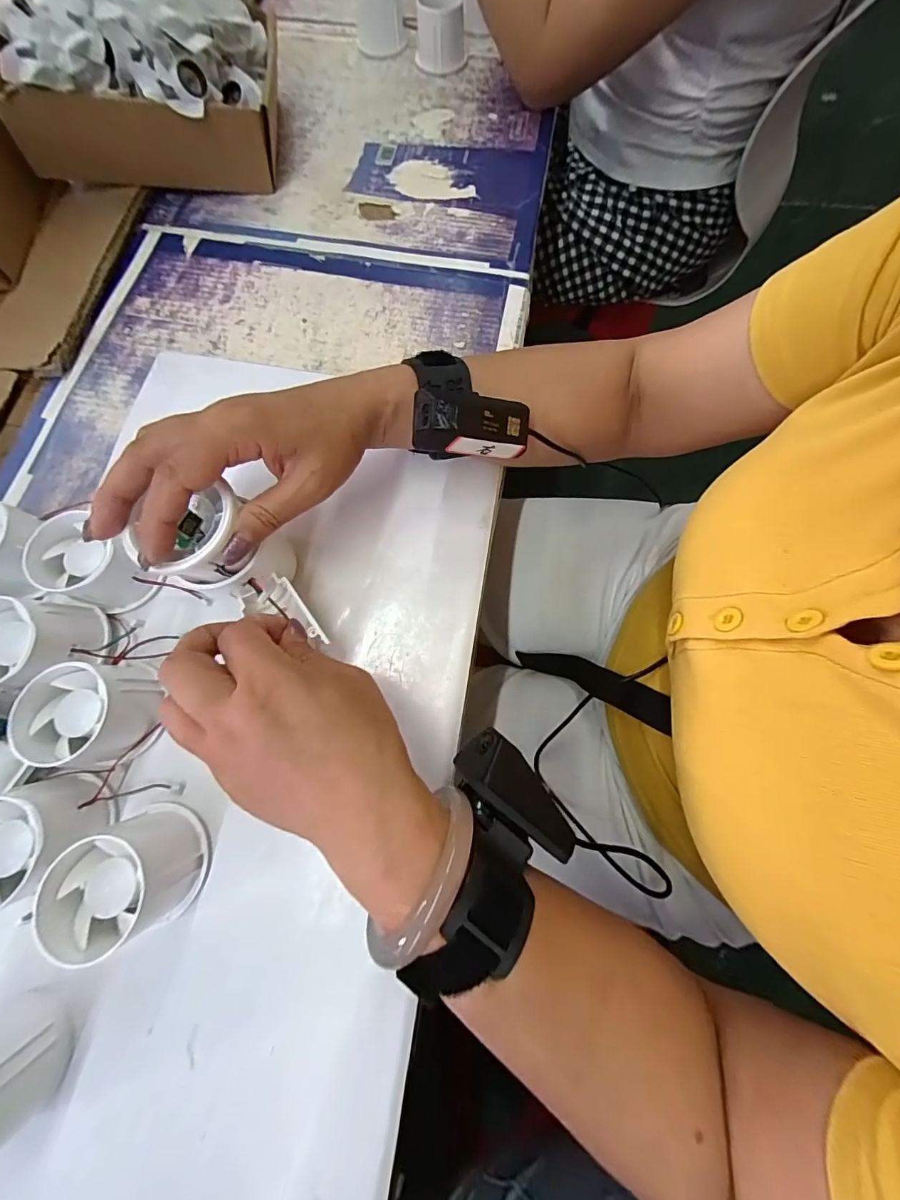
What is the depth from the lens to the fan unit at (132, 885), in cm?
23.0
